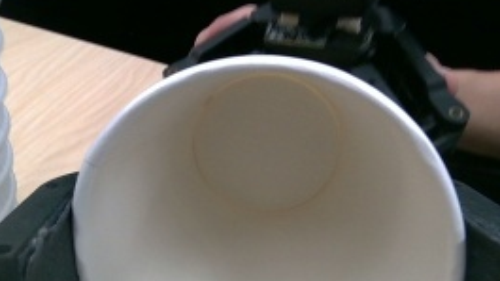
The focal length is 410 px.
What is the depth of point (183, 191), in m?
0.120
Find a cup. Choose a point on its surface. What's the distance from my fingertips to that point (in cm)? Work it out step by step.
Where the fingertips would meet: at (242, 195), depth: about 11.4 cm
Cup: at (270, 253), depth: about 11.9 cm
Forward = object depth - fingertip depth = 11.9 - 11.4 = 0.5 cm
Right of the fingertips: about 0.9 cm
Down from the fingertips: about 1.7 cm
Total distance = sqrt(forward^2 + right^2 + down^2) = sqrt(0.5^2 + 0.9^2 + 1.7^2) = 2.0 cm
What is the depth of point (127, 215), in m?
0.094
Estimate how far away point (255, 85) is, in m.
0.111
